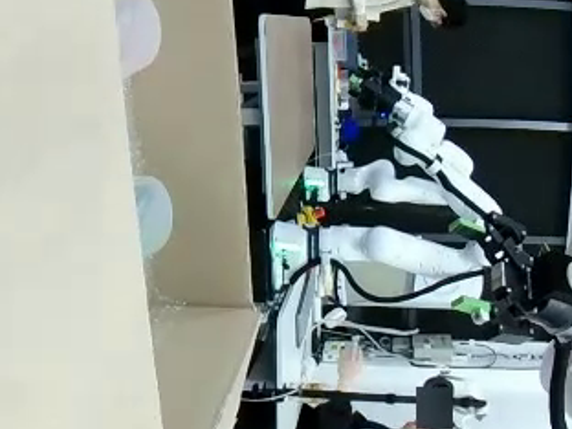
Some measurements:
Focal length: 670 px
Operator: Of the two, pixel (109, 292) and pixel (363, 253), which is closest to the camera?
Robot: It looks like pixel (109, 292) is nearer.
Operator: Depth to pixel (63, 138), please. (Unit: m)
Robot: Looks like 0.24 meters.
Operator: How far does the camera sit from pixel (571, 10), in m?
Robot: It's roughly 4.36 meters from the lens.
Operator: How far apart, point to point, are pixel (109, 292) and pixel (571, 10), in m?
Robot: They're about 4.86 meters apart.
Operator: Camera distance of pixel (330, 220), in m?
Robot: That's 2.42 meters.
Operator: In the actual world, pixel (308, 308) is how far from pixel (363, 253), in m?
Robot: approx 0.58 meters
